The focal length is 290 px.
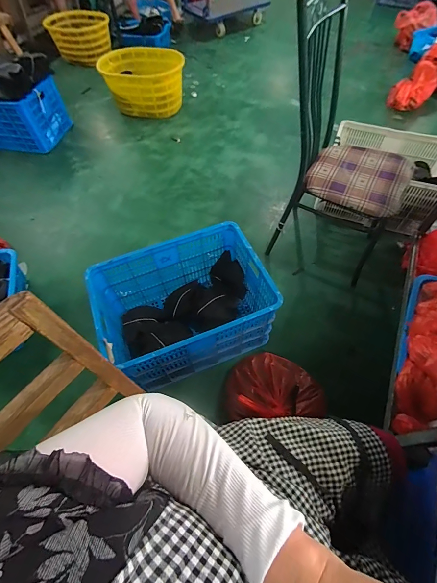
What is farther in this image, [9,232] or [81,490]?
[9,232]

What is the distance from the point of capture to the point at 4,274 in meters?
1.288

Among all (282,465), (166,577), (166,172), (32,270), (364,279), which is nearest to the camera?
(166,577)

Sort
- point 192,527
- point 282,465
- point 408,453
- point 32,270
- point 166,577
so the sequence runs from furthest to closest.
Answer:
1. point 32,270
2. point 408,453
3. point 282,465
4. point 192,527
5. point 166,577

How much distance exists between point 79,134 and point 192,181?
1.012 m

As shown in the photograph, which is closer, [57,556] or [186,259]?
[57,556]

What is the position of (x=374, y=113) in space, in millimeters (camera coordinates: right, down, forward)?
(1135, -1292, 2105)

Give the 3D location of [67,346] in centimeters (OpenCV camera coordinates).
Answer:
(-20.8, 7.6, 40.0)

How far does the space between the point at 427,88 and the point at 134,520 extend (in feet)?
9.308

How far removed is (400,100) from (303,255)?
1574 millimetres

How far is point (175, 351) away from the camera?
3.131ft

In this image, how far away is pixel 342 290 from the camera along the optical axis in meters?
1.365

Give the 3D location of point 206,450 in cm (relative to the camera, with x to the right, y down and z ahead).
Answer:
(-1.1, 15.2, 27.5)

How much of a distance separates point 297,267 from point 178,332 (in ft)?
2.199

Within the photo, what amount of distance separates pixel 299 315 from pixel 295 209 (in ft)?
1.983

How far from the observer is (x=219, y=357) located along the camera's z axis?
115.2 centimetres

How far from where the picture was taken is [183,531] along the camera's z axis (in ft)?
0.732

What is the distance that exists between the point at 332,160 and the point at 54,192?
158.0cm

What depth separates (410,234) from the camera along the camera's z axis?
1.451 meters

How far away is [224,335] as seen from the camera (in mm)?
999

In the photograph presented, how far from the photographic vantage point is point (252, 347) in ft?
3.956

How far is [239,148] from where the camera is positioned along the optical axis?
196.3 cm

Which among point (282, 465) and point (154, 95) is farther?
point (154, 95)
